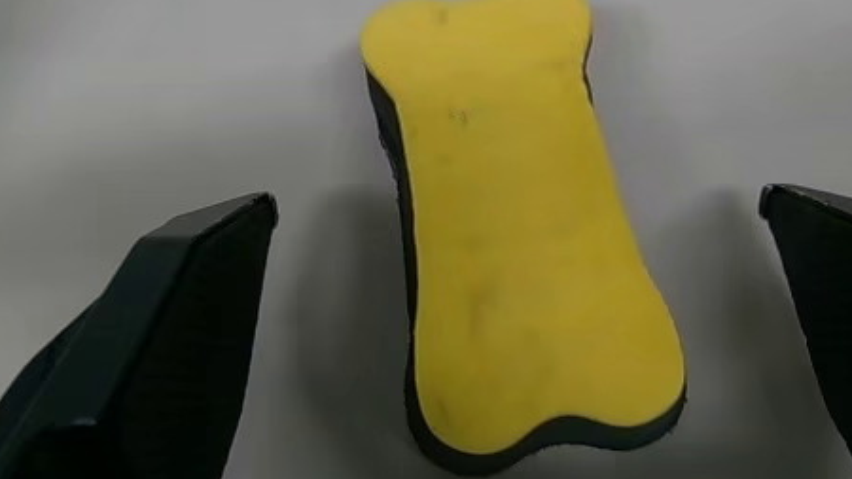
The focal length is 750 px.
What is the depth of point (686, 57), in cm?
12.7
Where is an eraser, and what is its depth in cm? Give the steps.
Pixel: (517, 222)
Opposite edges: (403, 243), (626, 208)
Size in the image = sqrt((626 - 403)^2 + (243 - 208)^2) = 226 px
Actual size ≈ 2.9 cm
Depth = focal length * actual size / size in the image = 750 * 2.9 / 226 = 9.6 cm
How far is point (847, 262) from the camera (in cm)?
8.2
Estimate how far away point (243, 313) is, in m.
0.086
